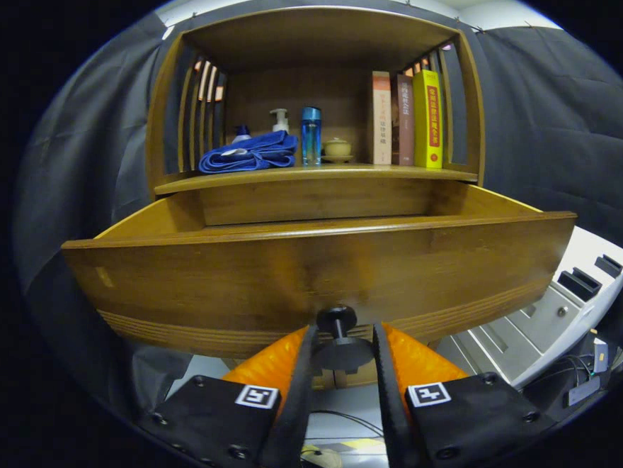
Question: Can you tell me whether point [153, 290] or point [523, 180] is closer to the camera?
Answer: point [153, 290]

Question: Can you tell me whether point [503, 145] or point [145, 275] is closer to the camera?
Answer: point [145, 275]

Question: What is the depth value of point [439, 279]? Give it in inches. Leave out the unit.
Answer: 5.6

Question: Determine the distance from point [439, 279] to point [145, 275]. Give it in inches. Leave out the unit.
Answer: 8.4

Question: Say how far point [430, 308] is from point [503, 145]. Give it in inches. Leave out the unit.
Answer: 48.1

